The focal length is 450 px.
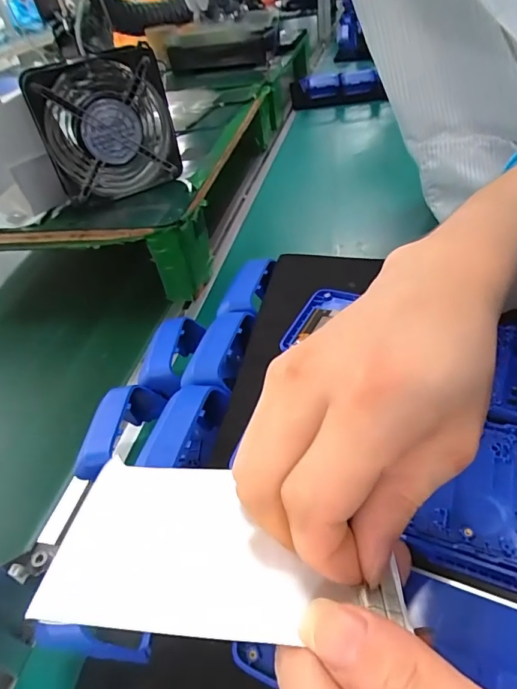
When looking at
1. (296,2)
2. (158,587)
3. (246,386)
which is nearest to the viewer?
(158,587)

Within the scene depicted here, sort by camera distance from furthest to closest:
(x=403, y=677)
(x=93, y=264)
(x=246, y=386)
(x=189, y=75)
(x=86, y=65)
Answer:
(x=189, y=75) > (x=93, y=264) > (x=86, y=65) > (x=246, y=386) > (x=403, y=677)

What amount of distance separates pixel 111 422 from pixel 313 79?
1.076 meters

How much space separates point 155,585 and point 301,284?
11.16 inches

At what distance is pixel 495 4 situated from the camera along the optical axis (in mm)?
357

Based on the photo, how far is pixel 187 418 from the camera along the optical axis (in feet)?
0.970

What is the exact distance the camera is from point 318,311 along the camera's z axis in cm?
35.7

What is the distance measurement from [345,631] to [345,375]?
0.245ft

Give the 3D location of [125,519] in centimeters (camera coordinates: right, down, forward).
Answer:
(-5.1, 6.6, 17.0)

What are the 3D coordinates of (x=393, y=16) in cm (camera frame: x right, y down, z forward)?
(12.5, -30.4, 41.3)

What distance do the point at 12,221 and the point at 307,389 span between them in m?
0.533

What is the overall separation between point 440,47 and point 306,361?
43.6 centimetres

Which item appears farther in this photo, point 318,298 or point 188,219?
point 188,219

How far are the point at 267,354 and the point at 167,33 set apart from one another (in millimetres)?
1142

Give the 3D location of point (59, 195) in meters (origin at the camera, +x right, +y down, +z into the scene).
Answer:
(-0.256, -0.192, 0.575)

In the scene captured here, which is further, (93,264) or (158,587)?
(93,264)

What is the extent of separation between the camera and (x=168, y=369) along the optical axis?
1.245 feet

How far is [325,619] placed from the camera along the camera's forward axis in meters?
0.135

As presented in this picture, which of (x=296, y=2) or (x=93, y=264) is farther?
(x=296, y=2)

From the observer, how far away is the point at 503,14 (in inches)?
14.20

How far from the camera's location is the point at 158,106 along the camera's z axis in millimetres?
538

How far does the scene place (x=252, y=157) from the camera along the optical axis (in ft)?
3.060

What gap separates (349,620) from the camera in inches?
5.19
